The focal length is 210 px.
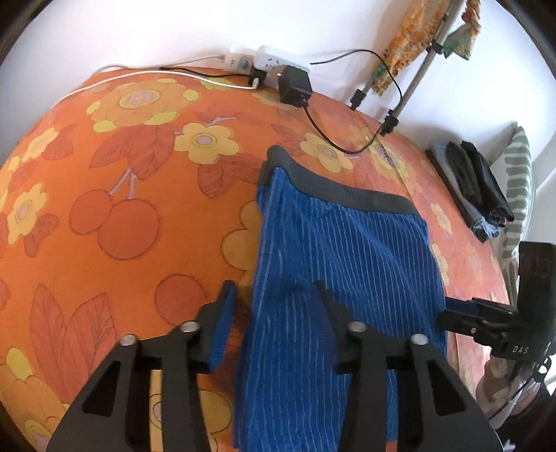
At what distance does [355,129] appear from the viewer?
0.328 metres

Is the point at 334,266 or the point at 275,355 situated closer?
the point at 275,355

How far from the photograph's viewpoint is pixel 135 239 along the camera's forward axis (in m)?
0.121

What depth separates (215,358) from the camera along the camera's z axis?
68 millimetres

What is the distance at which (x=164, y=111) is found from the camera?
201 mm

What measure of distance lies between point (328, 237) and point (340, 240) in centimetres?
1.1

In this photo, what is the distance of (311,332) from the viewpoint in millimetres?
113

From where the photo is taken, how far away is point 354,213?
6.96 inches

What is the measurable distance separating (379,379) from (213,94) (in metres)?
0.334

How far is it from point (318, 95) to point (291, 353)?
1.449 feet

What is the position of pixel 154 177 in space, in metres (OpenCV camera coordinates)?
(-0.096, -0.043, 0.150)

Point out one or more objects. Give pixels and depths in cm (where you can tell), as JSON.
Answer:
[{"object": "black cable", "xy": [338, 148]}, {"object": "pants", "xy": [341, 264], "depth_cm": 14.8}]

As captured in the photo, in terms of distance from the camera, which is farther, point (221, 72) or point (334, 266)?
point (221, 72)

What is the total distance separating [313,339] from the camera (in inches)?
4.36

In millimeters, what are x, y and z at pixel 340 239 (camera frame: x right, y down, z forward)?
(50, 6, 158)

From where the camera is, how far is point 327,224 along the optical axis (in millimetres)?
162

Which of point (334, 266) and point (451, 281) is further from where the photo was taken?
point (451, 281)

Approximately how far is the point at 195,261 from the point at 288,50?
0.404 meters
